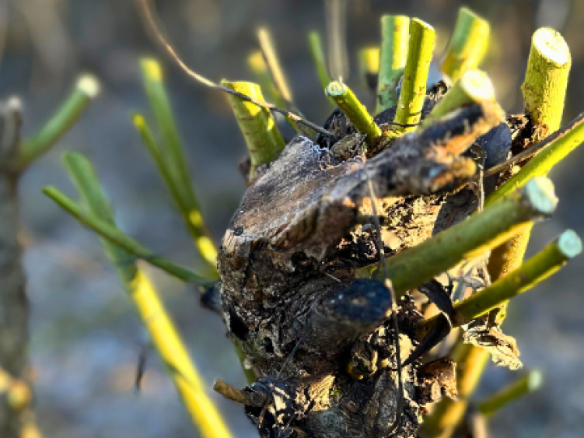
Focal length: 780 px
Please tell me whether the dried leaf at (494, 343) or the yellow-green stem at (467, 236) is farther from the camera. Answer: the dried leaf
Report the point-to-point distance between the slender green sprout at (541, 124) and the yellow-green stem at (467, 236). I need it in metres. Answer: roughly 0.079 meters
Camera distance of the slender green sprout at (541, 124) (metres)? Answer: roughly 0.294 meters
